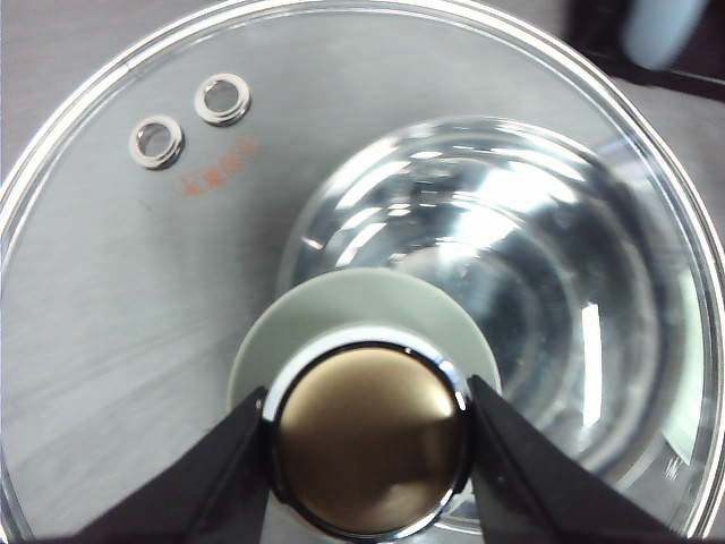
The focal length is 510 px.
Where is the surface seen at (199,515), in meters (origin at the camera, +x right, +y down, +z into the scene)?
(-0.021, 0.029, 0.062)

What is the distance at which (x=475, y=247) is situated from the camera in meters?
0.392

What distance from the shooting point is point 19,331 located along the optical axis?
401 millimetres

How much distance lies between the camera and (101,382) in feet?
1.306

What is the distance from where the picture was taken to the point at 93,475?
0.383m

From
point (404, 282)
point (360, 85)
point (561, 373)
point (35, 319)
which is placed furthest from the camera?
point (360, 85)

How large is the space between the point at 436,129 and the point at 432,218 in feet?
0.252

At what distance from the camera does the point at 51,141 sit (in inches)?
6.74

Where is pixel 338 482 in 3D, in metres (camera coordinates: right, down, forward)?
(-0.006, 0.034, 0.084)

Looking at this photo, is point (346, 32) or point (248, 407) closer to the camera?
point (248, 407)

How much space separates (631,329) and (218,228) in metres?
0.323

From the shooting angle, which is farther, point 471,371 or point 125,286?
point 125,286

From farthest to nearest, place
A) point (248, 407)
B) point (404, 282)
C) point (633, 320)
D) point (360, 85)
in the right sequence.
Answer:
1. point (360, 85)
2. point (633, 320)
3. point (404, 282)
4. point (248, 407)

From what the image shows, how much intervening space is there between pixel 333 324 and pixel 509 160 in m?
0.261

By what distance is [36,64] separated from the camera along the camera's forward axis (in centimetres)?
45.8

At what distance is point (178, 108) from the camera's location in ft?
1.497

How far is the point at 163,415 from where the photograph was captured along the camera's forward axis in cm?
39.7

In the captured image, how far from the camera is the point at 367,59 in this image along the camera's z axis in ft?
1.592

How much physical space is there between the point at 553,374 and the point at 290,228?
0.789 feet

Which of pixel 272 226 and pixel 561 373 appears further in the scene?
pixel 272 226

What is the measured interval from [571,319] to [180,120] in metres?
0.365

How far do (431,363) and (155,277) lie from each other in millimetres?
379

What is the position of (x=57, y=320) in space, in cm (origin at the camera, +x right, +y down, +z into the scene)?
(-25.1, 3.8, 40.6)
